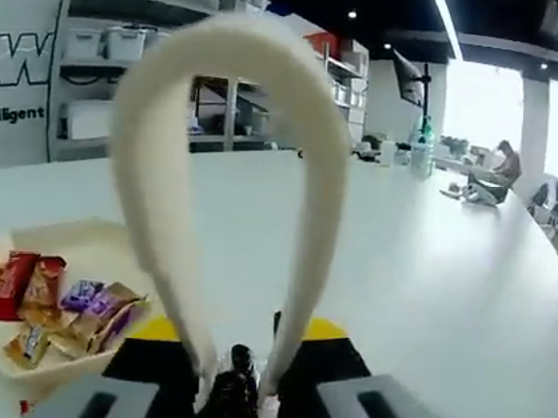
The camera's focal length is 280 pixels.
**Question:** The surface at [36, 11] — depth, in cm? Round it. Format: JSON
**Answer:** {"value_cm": 115}

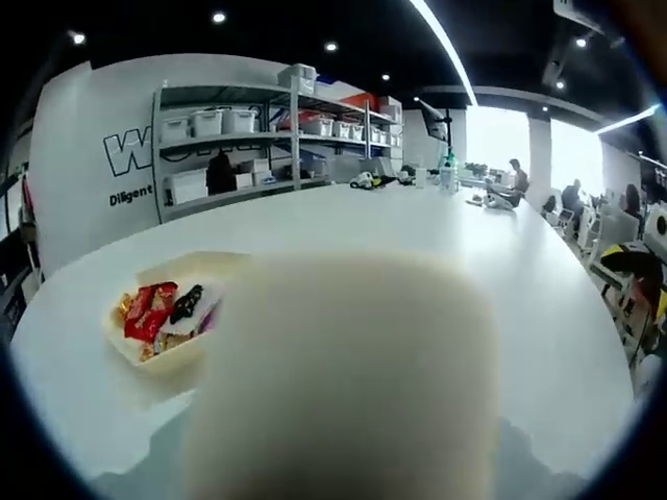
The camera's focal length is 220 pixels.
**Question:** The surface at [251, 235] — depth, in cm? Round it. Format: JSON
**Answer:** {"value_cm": 43}

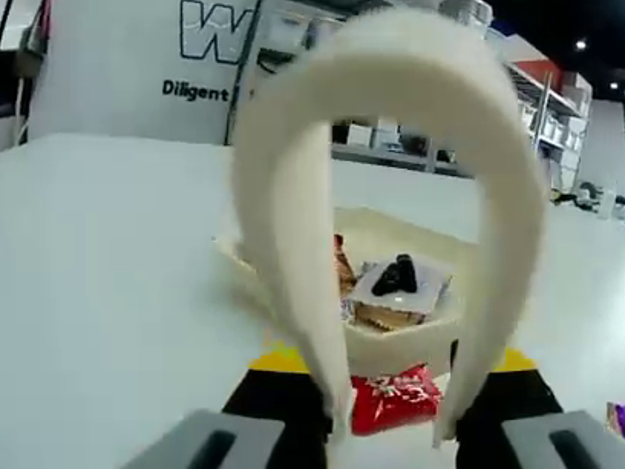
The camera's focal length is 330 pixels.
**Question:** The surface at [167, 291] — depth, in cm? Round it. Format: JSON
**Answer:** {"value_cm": 20}

